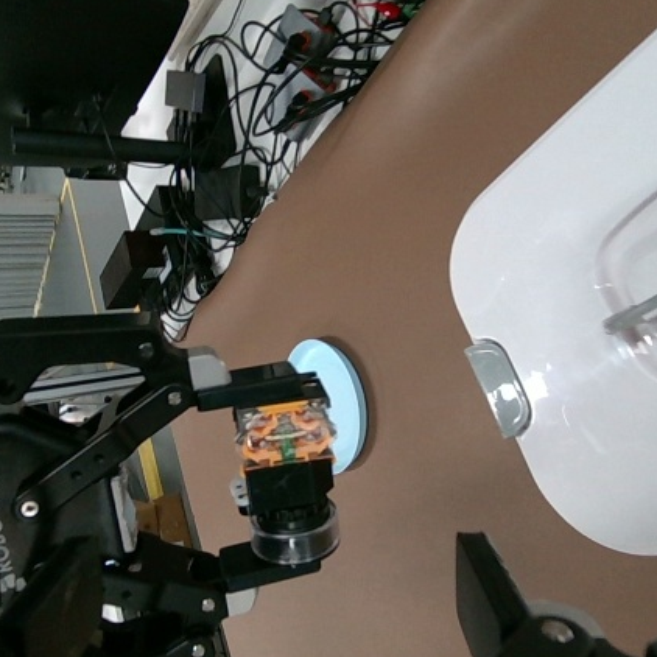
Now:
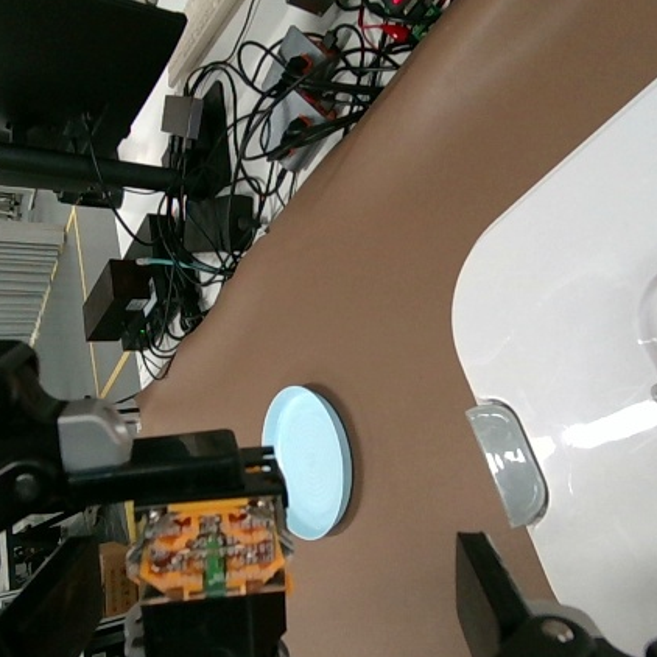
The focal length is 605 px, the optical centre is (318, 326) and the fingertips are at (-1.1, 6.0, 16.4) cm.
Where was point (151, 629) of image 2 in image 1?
[252, 485]
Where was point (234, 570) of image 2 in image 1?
[300, 446]
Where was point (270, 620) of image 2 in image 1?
[323, 478]
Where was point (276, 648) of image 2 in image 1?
[327, 501]
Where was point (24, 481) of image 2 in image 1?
[173, 397]
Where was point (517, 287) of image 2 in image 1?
[502, 247]
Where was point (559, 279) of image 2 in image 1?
[535, 239]
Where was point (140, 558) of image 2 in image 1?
[243, 441]
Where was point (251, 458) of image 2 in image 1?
[304, 378]
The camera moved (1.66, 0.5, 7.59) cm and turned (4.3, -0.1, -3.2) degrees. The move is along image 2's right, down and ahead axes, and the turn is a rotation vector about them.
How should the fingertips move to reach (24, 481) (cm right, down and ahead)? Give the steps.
Match in image 1: (173, 397)
Lens distortion: small
Corrected for the turn = (173, 397) rotated by (-4.3, 0.1, 3.2) degrees = (167, 435)
Parallax in x = 167 - 24 = 143 px
Pixels from centre = 167 - 318 = -151 px
Depth = (focal length * move right - pixels from centre * move ahead) / parallax = (605 * 1.66 - (-151) * 7.59) / 143 = (1004.3 - (-1146.09)) / 143 = 2150.39 / 143 = 15.0 cm
Right of the camera = (x - centre x) * depth / focal length = (24 - 318) * 15.0 / 605 = -7.3 cm
Down from the camera = (y - centre y) * depth / focal length = (481 - 326) * 15.0 / 605 = 3.8 cm
Offset = (right, down, depth) - fingertips = (-7.3, 3.8, 15.0) - (-1.1, 6.0, 16.4) = (-6.2, -2.2, -1.4) cm
If I closed now, would that point be between the fingertips? no
